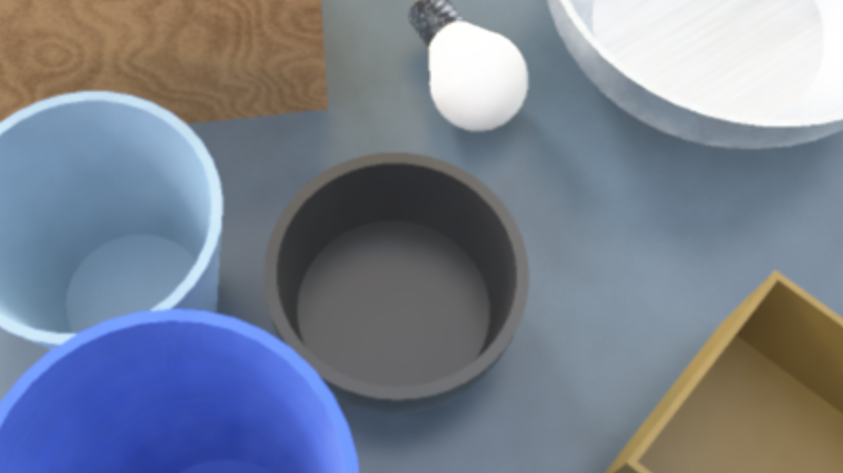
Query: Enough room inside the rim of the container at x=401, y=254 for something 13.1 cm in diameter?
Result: No.
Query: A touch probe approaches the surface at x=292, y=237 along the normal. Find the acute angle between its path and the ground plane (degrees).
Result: 4
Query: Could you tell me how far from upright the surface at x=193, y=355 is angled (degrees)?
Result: 8
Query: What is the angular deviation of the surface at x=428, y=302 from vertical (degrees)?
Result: 90
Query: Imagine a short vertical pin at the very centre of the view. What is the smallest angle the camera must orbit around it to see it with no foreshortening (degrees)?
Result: 66
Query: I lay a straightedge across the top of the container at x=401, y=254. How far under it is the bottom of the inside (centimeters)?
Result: 3.6
